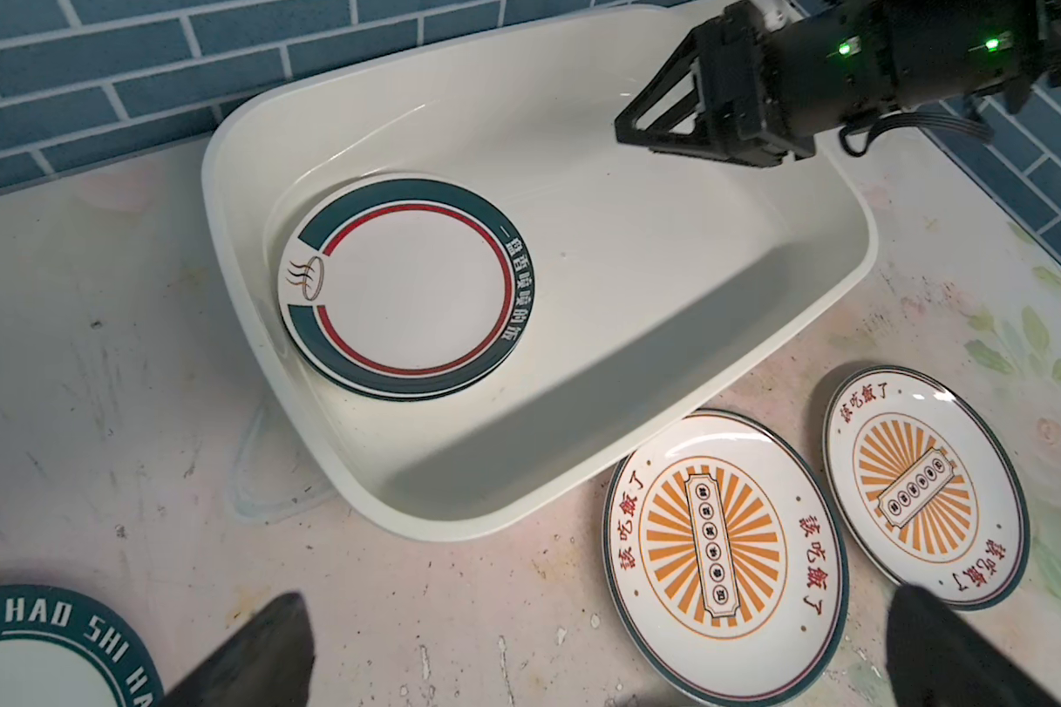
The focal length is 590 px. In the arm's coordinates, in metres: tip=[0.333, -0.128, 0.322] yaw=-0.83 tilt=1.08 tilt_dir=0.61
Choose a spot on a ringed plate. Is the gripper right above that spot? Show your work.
Ringed plate: at (719, 534)
Going straight down, the gripper lands at: (461, 687)
Error right in the image: about 0.172 m
Error up in the image: about 0.085 m
Image right, in the arm's axes = (cos(yaw), sin(yaw)) = (cos(-0.83), sin(-0.83)) = (0.675, -0.738)
Image up, in the arm's axes = (-sin(yaw), cos(yaw)) = (0.738, 0.675)
Move = error right * image right + error up * image up = 0.172 * (0.675, -0.738) + 0.085 * (0.738, 0.675) = (0.179, -0.070) m
New position = tip + move = (0.333, -0.128) + (0.179, -0.070) = (0.512, -0.198) m
Length of the move = sqrt(0.179^2 + (-0.070)^2) = 0.192 m
Lined up (within 0.02 m)? 0.192 >= 0.02, so no
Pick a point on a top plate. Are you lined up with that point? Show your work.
Top plate: at (405, 261)
Going straight down, the gripper lands at: (461, 687)
Error right in the image: about -0.073 m
Error up in the image: about 0.251 m
Image right, in the arm's axes = (cos(yaw), sin(yaw)) = (cos(-0.83), sin(-0.83)) = (0.675, -0.738)
Image up, in the arm's axes = (-sin(yaw), cos(yaw)) = (0.738, 0.675)
Move = error right * image right + error up * image up = -0.073 * (0.675, -0.738) + 0.251 * (0.738, 0.675) = (0.136, 0.223) m
New position = tip + move = (0.333, -0.128) + (0.136, 0.223) = (0.469, 0.095) m
Length of the move = sqrt(0.136^2 + 0.223^2) = 0.261 m
Lined up (within 0.02 m)? 0.261 >= 0.02, so no
